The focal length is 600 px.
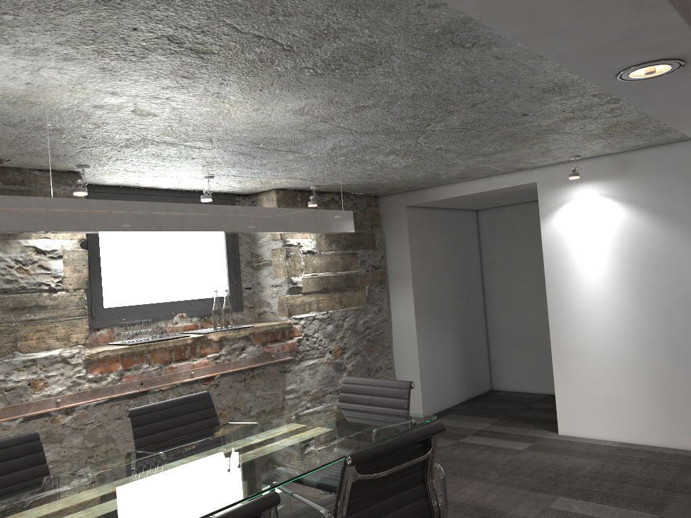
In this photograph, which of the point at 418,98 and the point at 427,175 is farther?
the point at 427,175

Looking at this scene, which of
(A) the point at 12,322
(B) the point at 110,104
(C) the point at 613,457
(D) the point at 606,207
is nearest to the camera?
(B) the point at 110,104

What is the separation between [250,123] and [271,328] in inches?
85.5

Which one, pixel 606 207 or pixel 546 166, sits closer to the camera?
pixel 606 207

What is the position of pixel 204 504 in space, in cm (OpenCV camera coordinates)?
(-45, 79, 193)

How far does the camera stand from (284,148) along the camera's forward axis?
11.1ft

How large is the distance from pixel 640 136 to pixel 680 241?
0.85 m

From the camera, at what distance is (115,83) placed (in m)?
2.13

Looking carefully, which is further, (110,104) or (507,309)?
(507,309)

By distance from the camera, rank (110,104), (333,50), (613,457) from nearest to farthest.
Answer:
(333,50) < (110,104) < (613,457)

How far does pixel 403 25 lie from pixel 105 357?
2.76 meters

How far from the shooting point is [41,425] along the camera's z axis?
131 inches

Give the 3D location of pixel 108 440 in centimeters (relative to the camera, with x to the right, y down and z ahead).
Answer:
(-143, 110, 361)

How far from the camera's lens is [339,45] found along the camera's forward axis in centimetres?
193

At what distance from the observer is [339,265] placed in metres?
5.32

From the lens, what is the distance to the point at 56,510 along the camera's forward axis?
198cm

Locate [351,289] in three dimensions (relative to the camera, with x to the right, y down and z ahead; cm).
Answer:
(5, 27, 542)

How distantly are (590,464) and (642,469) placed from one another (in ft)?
1.04

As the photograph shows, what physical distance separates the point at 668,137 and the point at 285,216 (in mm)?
2797

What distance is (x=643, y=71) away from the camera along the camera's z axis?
2050 millimetres

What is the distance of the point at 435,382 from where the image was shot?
5826 mm

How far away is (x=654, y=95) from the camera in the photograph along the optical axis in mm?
2333

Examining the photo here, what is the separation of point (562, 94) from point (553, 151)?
1506 millimetres
